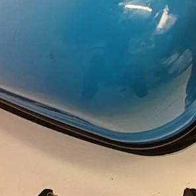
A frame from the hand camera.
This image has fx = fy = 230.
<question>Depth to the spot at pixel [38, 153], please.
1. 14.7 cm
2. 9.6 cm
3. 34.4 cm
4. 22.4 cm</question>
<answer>3</answer>
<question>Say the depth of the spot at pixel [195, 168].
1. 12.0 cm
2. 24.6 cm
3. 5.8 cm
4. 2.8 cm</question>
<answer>2</answer>
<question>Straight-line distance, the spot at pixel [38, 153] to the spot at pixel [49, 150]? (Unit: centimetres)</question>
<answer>2.2 cm</answer>
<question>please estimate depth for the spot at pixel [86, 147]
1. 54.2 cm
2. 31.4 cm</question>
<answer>2</answer>
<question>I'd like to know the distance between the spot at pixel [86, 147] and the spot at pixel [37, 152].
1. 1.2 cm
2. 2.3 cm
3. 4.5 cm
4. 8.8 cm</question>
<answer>4</answer>
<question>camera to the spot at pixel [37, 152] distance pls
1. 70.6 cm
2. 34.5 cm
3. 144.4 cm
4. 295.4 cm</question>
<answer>2</answer>
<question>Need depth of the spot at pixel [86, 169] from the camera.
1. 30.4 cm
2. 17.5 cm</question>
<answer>1</answer>
